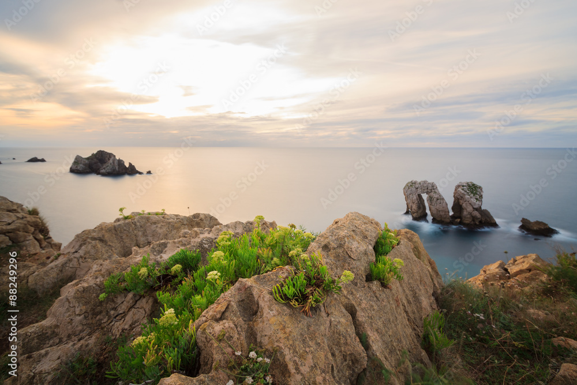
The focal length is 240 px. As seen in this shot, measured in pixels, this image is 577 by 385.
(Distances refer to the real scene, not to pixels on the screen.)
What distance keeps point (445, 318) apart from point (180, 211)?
28.4 metres

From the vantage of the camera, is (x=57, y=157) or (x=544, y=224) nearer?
(x=544, y=224)

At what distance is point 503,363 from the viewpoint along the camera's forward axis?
4602mm

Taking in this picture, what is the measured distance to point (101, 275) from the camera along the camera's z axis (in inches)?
186

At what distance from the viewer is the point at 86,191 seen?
106ft

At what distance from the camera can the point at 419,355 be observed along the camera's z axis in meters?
4.20

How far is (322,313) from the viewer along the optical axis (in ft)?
10.9

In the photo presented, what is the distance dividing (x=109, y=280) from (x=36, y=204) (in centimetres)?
2824

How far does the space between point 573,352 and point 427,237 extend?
34447 mm

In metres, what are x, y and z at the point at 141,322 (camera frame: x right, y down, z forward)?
(-2.39, 2.13, 3.99)

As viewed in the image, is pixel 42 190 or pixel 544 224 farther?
pixel 544 224

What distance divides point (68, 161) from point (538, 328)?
256 feet

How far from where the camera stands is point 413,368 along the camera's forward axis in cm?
380

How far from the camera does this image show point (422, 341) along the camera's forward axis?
179 inches

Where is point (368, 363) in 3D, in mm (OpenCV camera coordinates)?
(1095, 2332, 3328)

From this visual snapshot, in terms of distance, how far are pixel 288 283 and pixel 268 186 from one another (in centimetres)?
5243

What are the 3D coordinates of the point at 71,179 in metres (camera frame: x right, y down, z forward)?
(-35.59, -2.08, 40.06)

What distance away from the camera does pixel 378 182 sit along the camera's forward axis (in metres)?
71.2

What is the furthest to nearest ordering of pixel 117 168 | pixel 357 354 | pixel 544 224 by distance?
pixel 117 168 → pixel 544 224 → pixel 357 354

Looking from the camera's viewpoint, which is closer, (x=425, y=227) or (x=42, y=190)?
(x=42, y=190)

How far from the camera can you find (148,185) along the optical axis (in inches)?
1609

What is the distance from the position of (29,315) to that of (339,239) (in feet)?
25.6

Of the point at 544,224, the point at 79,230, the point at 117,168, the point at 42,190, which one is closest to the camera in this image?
the point at 79,230
